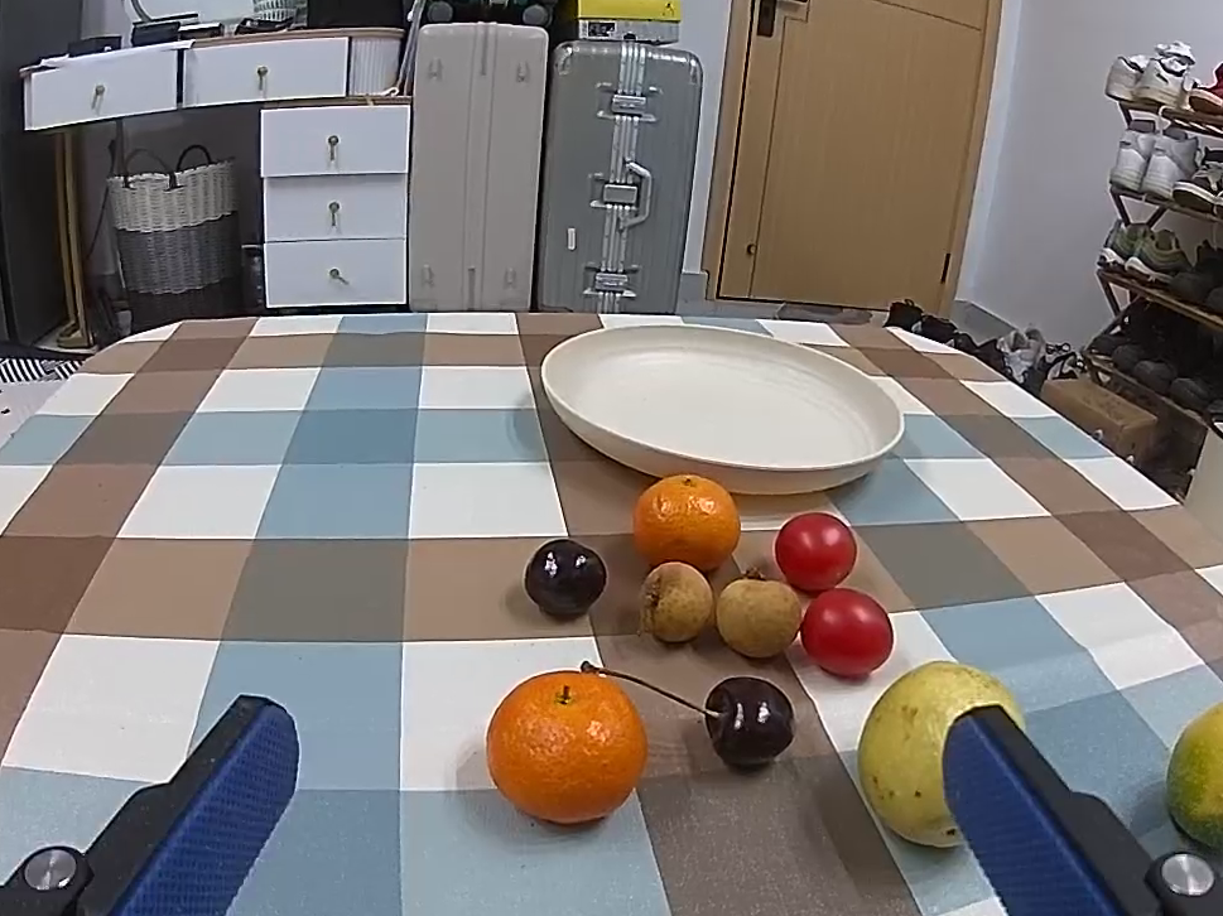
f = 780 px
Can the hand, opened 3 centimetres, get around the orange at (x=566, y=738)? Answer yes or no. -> No
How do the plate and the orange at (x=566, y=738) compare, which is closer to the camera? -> The orange
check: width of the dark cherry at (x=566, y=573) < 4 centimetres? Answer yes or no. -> Yes
